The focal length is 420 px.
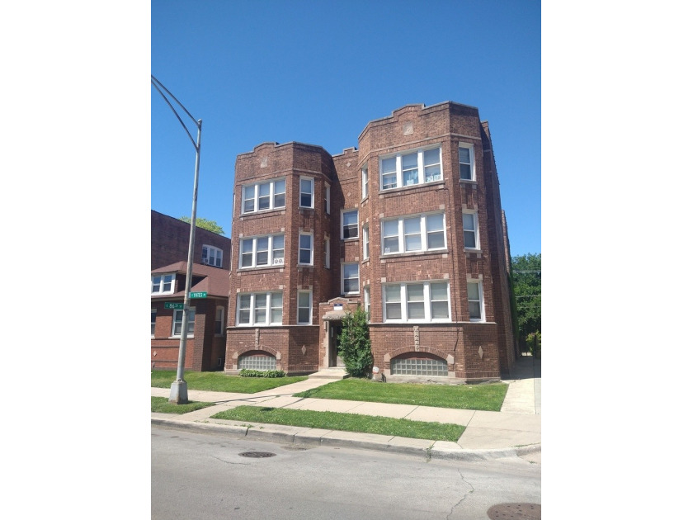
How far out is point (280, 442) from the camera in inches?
323

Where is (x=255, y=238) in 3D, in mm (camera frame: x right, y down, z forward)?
(-4664, -1119, 21500)

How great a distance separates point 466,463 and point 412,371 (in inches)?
385

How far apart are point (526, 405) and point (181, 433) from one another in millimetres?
8487

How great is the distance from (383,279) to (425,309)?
85.8 inches

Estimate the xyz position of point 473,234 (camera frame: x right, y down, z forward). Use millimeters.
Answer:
(5223, -1031, 17219)

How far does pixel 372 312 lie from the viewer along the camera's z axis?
17531 mm

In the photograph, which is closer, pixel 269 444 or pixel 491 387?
pixel 269 444

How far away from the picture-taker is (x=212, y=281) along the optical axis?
24484 millimetres

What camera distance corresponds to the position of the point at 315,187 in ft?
70.1

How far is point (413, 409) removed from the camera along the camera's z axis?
10625 mm

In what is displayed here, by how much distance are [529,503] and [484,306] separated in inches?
487

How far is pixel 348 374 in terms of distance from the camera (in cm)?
1770

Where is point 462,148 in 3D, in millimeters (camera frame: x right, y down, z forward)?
(4866, -4693, 17641)

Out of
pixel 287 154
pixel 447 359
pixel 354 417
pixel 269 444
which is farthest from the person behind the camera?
pixel 287 154

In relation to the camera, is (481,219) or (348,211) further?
(348,211)

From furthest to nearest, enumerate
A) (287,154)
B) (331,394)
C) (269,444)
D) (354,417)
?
(287,154) → (331,394) → (354,417) → (269,444)

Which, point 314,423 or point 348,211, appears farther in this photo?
point 348,211

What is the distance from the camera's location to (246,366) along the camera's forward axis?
2012cm

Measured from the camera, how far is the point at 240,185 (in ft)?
72.2

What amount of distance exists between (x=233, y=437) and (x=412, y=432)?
3.61 metres

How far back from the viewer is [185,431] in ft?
30.3

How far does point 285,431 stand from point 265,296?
12.7 metres
